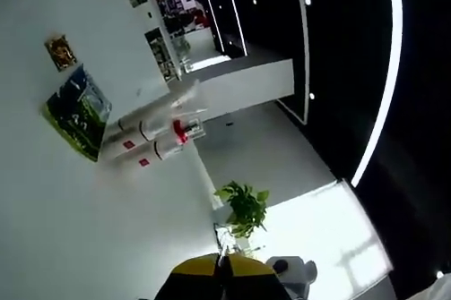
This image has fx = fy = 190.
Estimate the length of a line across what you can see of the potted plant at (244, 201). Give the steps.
Actual size: about 30.5 cm
Edges: (238, 184), (254, 228)
Apparent size = sqrt((254 - 238)^2 + (228 - 184)^2) = 47 px
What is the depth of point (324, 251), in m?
2.069
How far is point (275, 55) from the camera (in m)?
2.690
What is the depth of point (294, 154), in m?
3.057
